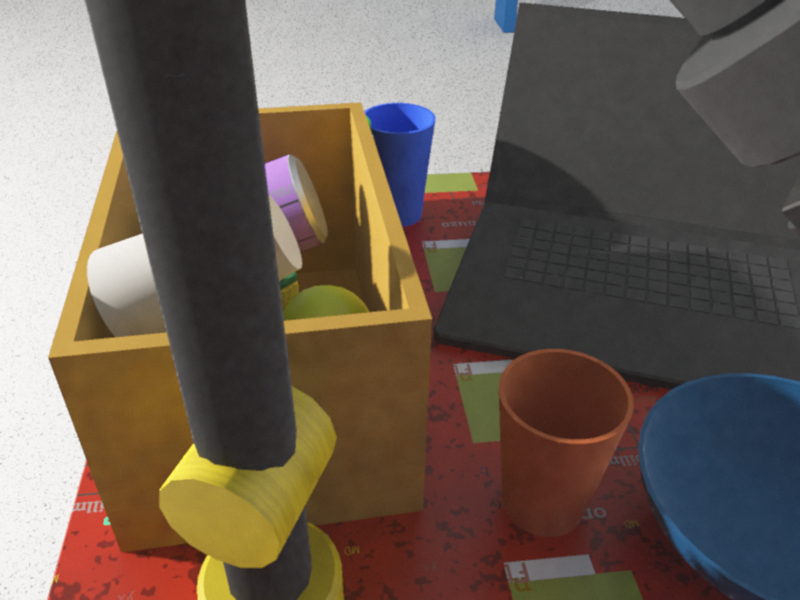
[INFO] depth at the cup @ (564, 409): 0.50 m
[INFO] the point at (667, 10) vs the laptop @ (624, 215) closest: The laptop @ (624, 215)
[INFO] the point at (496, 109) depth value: 2.71 m
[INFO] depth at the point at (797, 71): 0.16 m
